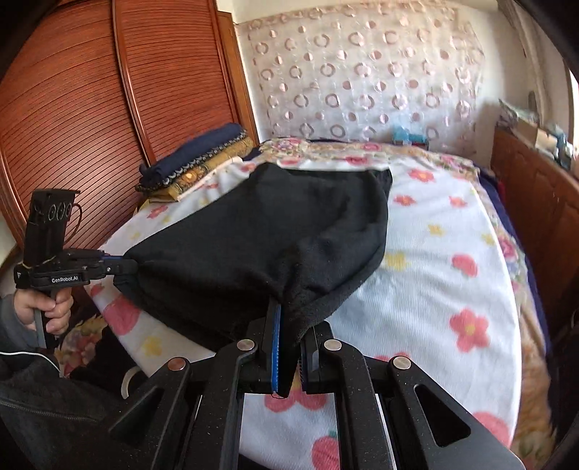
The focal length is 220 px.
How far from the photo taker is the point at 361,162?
1.093 metres

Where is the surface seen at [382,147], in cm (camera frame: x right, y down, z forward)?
(58.7, -62.4, 123.2)

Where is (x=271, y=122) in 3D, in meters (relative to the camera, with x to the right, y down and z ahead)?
(-0.189, -1.338, 2.155)

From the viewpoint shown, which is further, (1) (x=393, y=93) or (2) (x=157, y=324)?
(1) (x=393, y=93)

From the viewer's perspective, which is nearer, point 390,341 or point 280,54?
point 390,341

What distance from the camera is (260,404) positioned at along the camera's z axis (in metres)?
0.142

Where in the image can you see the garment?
(282,231)

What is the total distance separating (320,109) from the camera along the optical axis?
184.9cm

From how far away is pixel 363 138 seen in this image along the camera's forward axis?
1.851 m

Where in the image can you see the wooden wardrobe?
(90,108)

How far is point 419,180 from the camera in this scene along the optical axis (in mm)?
337

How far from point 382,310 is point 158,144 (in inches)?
43.59

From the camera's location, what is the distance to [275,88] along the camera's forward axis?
1.870 m

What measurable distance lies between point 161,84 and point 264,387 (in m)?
1.235

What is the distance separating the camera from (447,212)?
0.264m

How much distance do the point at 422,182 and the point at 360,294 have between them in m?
0.263

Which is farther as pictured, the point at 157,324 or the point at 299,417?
the point at 157,324

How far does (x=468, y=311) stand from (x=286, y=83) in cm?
233.7

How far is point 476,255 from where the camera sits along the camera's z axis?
0.197m
